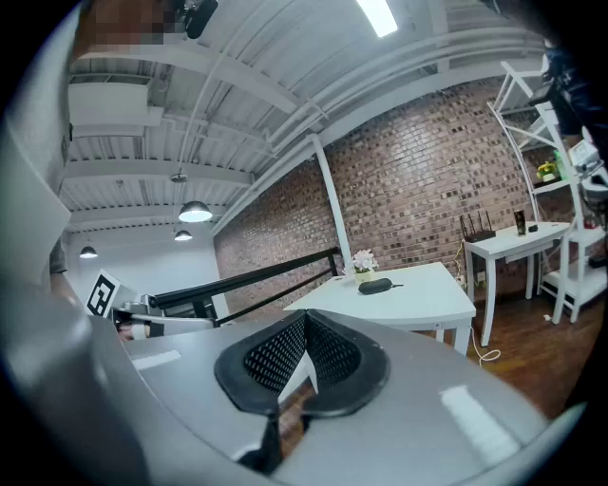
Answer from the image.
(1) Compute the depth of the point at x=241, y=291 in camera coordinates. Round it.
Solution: 399 cm.
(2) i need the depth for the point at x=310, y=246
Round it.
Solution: 213 cm.
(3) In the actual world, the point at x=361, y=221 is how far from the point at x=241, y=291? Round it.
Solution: 393 cm.
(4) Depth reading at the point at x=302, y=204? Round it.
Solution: 216 cm.
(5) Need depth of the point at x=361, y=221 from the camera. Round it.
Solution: 160 cm.
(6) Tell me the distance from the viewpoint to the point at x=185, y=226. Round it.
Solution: 436 cm.
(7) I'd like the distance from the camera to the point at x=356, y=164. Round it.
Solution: 155 cm.
